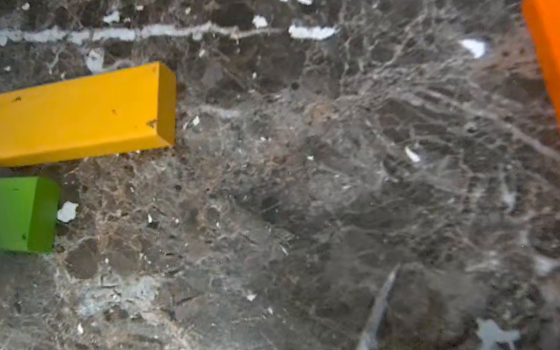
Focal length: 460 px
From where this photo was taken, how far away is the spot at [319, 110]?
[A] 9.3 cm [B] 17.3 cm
B
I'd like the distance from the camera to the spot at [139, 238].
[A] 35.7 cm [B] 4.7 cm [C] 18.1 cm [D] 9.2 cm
C
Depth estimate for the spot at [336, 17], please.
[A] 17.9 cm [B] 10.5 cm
A
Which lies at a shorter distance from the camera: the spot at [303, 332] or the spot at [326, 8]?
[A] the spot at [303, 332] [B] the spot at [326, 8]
A
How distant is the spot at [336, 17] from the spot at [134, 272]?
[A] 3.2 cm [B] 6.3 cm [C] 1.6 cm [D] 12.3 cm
D
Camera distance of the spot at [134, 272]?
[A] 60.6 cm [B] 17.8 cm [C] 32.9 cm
B
